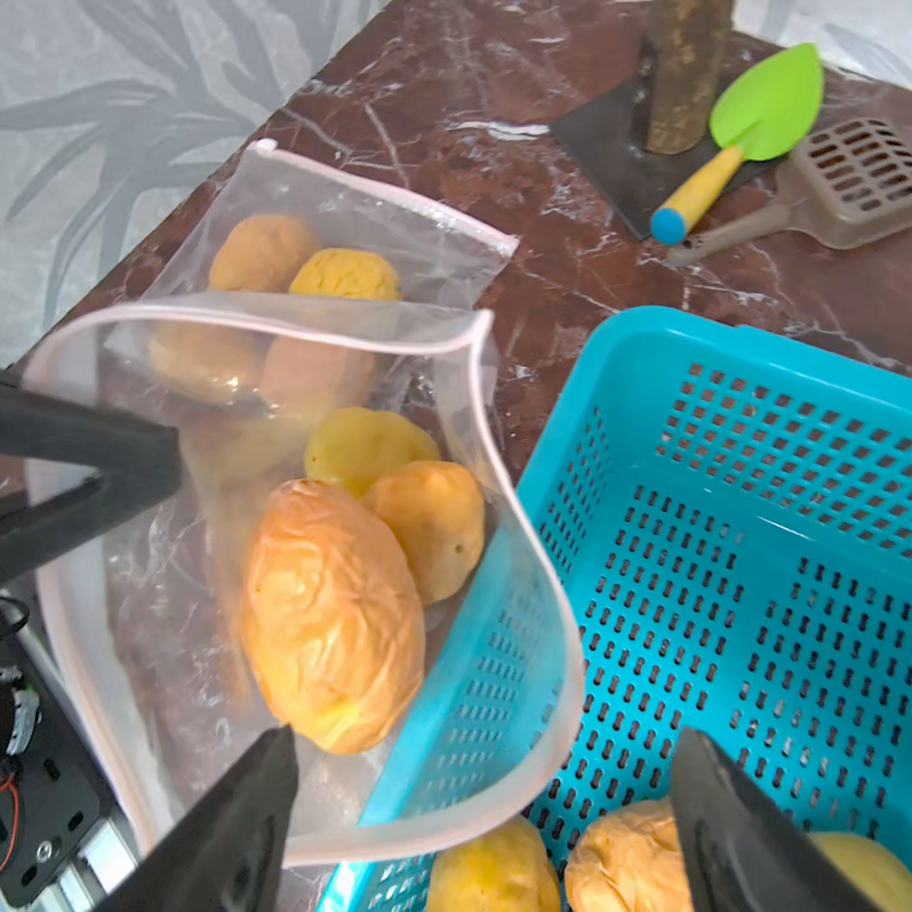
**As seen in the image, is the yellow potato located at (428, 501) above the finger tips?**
Yes

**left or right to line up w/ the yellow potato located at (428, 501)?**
Left

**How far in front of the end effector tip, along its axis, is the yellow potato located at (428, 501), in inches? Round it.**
Roughly 5 inches

